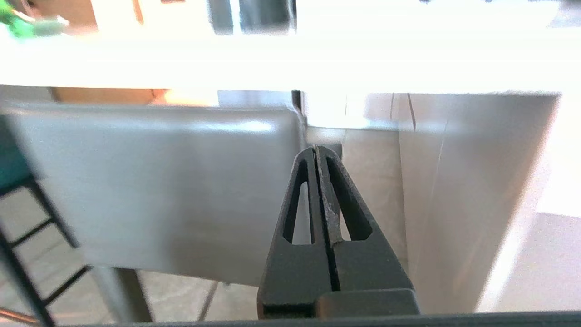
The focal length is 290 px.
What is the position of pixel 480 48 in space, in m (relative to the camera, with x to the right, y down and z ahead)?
(0.141, -0.087, 0.218)

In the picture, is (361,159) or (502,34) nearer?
(502,34)

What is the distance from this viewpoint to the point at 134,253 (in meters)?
0.433

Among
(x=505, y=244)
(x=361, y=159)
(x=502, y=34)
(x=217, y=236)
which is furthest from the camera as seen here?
(x=361, y=159)

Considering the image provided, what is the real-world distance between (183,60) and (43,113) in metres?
0.211

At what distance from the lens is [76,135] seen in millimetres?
352

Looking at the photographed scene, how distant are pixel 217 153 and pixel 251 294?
84.2 cm

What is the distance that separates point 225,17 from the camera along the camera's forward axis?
0.433m

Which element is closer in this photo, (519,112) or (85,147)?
(519,112)

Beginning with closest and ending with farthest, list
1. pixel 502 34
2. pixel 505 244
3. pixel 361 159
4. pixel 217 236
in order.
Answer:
pixel 502 34
pixel 505 244
pixel 217 236
pixel 361 159

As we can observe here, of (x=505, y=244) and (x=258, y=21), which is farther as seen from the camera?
(x=258, y=21)

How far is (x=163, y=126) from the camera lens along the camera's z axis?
321mm

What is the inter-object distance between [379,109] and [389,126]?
0.148 meters

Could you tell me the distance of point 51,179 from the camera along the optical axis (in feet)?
1.298

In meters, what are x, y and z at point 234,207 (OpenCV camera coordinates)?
(-0.071, 0.053, 0.350)

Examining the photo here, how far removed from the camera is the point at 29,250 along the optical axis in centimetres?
123.8

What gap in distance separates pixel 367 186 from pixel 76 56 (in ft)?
4.645

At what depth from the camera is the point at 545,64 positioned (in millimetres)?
208

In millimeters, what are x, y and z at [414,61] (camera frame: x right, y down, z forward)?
(96, -82, 232)

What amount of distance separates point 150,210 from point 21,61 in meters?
0.228

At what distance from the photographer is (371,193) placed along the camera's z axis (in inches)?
59.12

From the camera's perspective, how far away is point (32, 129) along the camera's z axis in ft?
1.182

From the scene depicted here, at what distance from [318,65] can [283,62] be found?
0.104 feet
